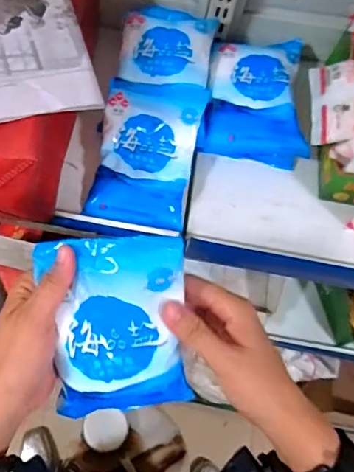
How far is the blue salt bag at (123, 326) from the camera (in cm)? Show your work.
Opposite edges: (81, 238), (81, 418)
Actual span ≈ 13.6 cm
Apparent span = 418 - 238 = 180 px
Focal length ≈ 480 px
Distance from the camera = focal length · actual span / apparent span = 480 · 13.6 / 180 = 36.3 cm
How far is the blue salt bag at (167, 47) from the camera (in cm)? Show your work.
Opposite edges: (121, 39), (210, 55)
Actual span ≈ 10.9 cm
Apparent span = √((210 - 121)² + (55 - 39)²) = 90 px
Distance from the camera = focal length · actual span / apparent span = 480 · 10.9 / 90 = 58.1 cm
